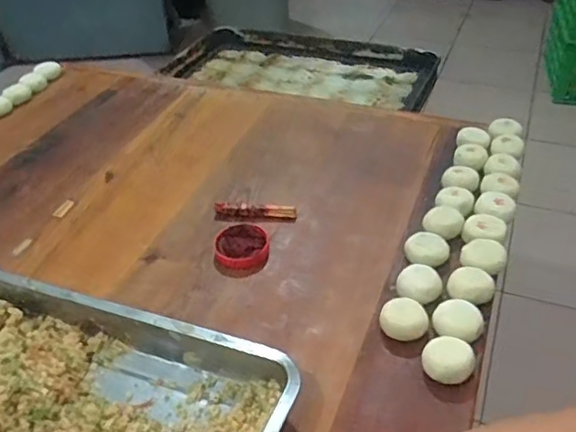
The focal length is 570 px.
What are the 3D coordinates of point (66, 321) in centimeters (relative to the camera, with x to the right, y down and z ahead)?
(-23.7, 11.3, 61.9)

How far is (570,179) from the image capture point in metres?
1.69

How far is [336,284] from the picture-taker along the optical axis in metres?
0.66

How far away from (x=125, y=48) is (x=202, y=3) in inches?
18.58

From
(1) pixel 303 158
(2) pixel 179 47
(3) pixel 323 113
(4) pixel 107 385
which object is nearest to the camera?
(4) pixel 107 385

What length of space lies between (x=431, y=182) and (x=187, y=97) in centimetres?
47.0

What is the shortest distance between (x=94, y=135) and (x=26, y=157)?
0.11 meters

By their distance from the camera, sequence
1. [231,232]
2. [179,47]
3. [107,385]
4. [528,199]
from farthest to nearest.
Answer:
[179,47] → [528,199] → [231,232] → [107,385]

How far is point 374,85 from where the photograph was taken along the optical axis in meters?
1.26

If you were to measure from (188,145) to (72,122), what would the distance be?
0.762ft

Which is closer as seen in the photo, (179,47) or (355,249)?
(355,249)

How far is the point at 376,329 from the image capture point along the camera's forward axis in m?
0.60

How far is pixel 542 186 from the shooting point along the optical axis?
5.560 ft

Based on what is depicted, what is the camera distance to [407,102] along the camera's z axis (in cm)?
122.4

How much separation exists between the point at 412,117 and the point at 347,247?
0.32m

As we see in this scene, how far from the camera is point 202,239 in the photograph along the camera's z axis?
0.74m

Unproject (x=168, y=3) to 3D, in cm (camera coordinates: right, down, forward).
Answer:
(-50.5, -89.8, 241.5)

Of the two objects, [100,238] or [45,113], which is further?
[45,113]

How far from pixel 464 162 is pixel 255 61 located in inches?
30.47

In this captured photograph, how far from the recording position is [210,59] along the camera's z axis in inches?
56.07

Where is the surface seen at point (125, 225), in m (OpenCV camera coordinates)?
(-0.216, 0.013, 0.768)

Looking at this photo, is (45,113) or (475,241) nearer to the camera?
(475,241)

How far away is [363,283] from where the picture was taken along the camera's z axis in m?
0.67
